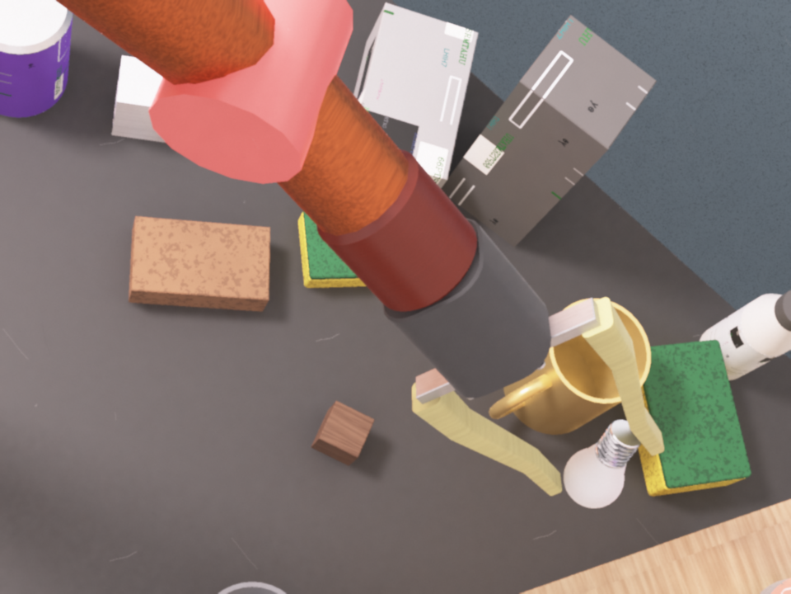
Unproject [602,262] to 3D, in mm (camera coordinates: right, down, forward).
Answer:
(167, -28, 1139)

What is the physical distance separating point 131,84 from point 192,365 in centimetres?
20.7

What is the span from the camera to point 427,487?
3.426ft

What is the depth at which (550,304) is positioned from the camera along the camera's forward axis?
3.661 ft

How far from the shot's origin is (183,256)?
1.021m

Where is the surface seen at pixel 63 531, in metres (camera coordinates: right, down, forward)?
(-0.227, 0.161, 0.969)

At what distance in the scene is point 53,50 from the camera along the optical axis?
97.2 centimetres

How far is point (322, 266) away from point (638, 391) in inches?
17.88

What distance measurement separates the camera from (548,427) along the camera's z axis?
1065 millimetres

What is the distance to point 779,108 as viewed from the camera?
138.3 centimetres

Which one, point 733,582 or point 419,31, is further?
point 419,31

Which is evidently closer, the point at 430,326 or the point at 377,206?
the point at 377,206

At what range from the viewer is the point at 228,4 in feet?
1.531

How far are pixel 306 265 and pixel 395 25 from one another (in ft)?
0.647

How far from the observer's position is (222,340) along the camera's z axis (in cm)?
104.0

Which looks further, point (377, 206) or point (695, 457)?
point (695, 457)

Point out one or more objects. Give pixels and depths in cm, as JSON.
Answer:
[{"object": "sponge", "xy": [692, 420], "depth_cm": 107.3}, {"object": "cube", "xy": [343, 433], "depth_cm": 100.8}]

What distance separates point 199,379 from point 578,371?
293 mm
